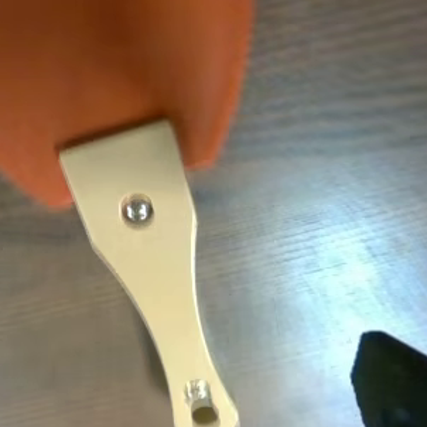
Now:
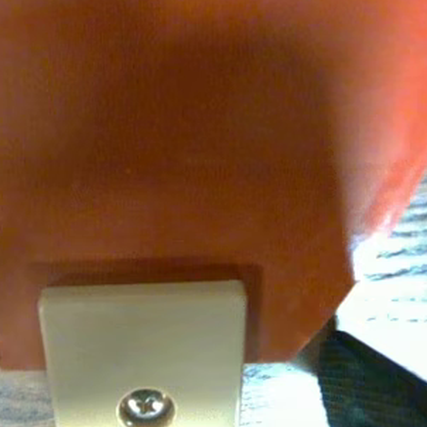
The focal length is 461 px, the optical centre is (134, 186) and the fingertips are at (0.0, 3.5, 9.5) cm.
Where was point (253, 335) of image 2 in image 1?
[186, 150]
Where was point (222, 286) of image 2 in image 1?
[158, 124]
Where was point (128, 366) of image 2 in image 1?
[118, 176]
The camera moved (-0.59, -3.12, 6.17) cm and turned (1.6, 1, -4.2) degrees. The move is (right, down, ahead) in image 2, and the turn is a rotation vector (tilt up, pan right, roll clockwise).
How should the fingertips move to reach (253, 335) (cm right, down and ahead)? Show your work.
In image 1: (186, 150)
Lens distortion: small
With the camera's turn undone = (186, 150) rotated by (-1.6, -1, 4.2) degrees = (180, 167)
Shift in y = 167 - 335 = -168 px
Pixels from centre = 167 - 186 = -19 px
Depth = (focal length × move down - pixels from centre × move ahead) / shift = (461 × (-3.12) - (-19) × 6.17) / (-168) = (-1438.32 - (-117.23)) / (-168) = -1321.09 / (-168) = 7.9 cm
Right of the camera = (x - centre x) × depth / focal length = (253 - 134) × 7.9 / 461 = 2.0 cm
Down from the camera = (y - centre y) × depth / focal length = (335 - 186) × 7.9 / 461 = 2.6 cm
Offset = (right, down, depth) - fingertips = (2.0, 2.6, 7.9) - (0.0, 3.5, 9.5) = (2.0, -0.9, -1.6) cm
If I closed now, would that point be between the fingertips? maybe
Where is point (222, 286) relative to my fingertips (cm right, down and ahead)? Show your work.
In image 1: (158, 124)
Lens distortion: small
With the camera's turn undone = (158, 124) rotated by (-1.6, -1, 4.2) degrees = (154, 139)
Shift in y = 139 - 286 = -147 px
Pixels from centre = 139 - 186 = -47 px
Depth = (focal length × move down - pixels from centre × move ahead) / shift = (461 × (-3.12) - (-47) × 6.17) / (-147) = (-1438.32 - (-289.99)) / (-147) = -1148.33 / (-147) = 7.8 cm
Right of the camera = (x - centre x) × depth / focal length = (222 - 134) × 7.8 / 461 = 1.5 cm
Down from the camera = (y - centre y) × depth / focal length = (286 - 186) × 7.8 / 461 = 1.7 cm
Offset = (right, down, depth) - fingertips = (1.5, 1.7, 7.8) - (0.0, 3.5, 9.5) = (1.5, -1.8, -1.7) cm
If I closed now, would that point be between the fingertips? no
